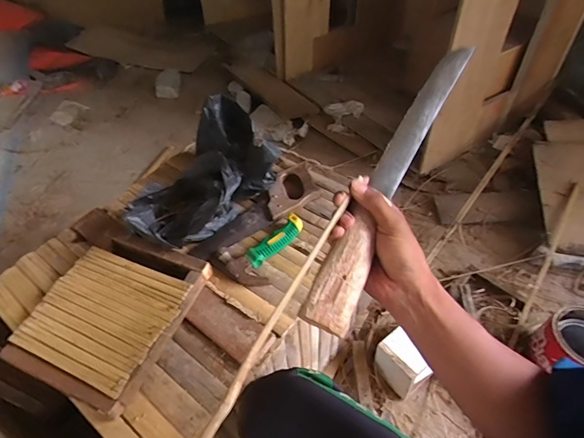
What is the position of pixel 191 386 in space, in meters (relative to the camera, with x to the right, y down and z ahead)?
(-0.139, 0.232, 0.527)

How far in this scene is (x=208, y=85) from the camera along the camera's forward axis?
6.122 feet

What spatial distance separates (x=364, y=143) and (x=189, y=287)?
1186mm

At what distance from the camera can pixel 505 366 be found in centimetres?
38.2

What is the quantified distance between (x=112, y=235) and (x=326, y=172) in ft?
1.404

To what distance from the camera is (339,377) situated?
3.072 feet

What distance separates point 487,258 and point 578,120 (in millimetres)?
614

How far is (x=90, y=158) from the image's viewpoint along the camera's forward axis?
5.252ft

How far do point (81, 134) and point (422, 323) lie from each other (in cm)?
179.9

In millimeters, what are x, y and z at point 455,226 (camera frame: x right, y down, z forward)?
(527, 24, 1233)

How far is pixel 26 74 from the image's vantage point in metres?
2.065

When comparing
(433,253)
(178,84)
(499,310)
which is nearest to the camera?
(499,310)

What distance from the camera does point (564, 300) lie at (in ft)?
3.469

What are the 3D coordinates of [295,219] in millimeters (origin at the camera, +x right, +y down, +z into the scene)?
(6, 2, 680)

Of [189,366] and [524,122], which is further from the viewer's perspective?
[524,122]

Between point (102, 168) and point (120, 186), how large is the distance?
0.471 feet

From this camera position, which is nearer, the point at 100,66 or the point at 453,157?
the point at 453,157

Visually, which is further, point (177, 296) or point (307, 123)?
point (307, 123)

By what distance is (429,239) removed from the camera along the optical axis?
1.224 metres

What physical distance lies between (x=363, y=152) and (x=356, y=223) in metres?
1.256

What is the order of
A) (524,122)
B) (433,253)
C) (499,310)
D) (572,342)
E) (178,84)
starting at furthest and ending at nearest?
(178,84) > (524,122) > (433,253) > (499,310) > (572,342)

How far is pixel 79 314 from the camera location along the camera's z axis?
570 millimetres

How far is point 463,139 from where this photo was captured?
55.79 inches
